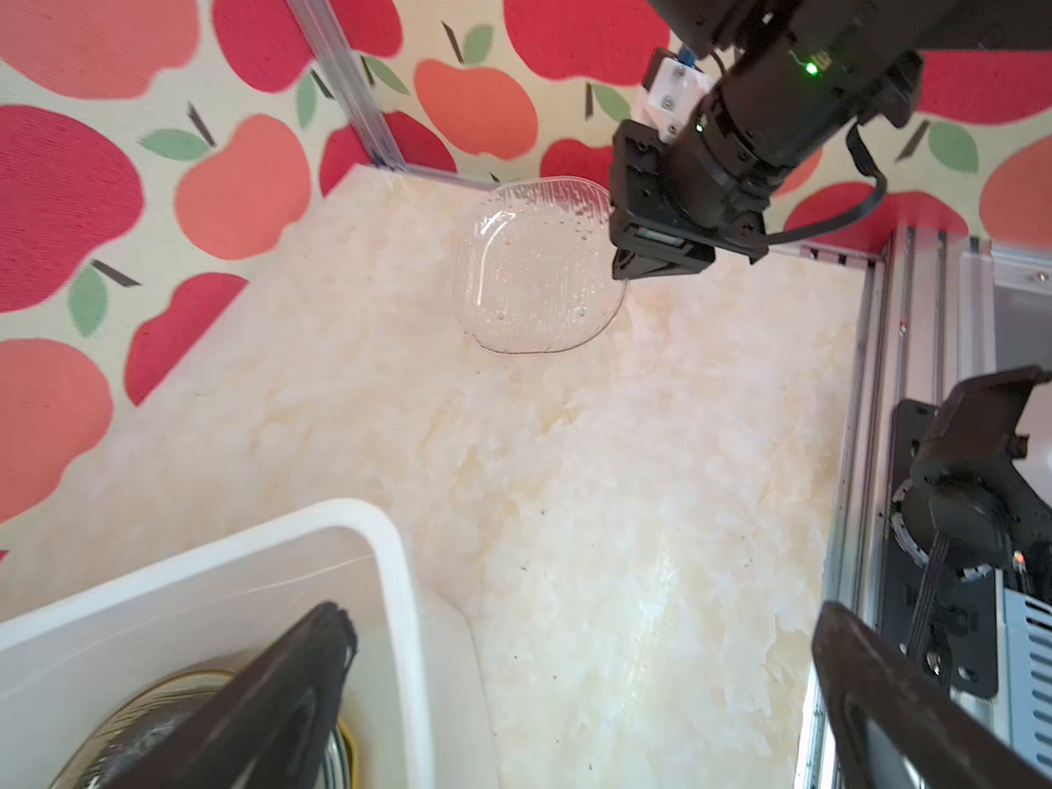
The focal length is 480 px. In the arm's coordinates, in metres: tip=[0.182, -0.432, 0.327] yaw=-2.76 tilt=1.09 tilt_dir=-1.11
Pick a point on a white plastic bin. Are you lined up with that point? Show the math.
White plastic bin: at (8, 697)
Going straight down, the gripper lands at: (640, 692)
Offset right in the image ≈ -0.355 m
Offset up in the image ≈ -0.002 m
Image right, in the arm's axes = (cos(yaw), sin(yaw)) = (cos(-2.76), sin(-2.76)) = (-0.928, -0.372)
Image up, in the arm's axes = (-sin(yaw), cos(yaw)) = (0.372, -0.928)
Move = offset right · image right + offset up · image up = -0.355 · (-0.928, -0.372) + (-0.002) · (0.372, -0.928) = (0.329, 0.134) m
New position = tip + move = (0.182, -0.432) + (0.329, 0.134) = (0.511, -0.298) m
Length of the move = √(0.329² + 0.134²) = 0.355 m
Lined up (within 0.02 m)? 0.355 ≥ 0.02, so no
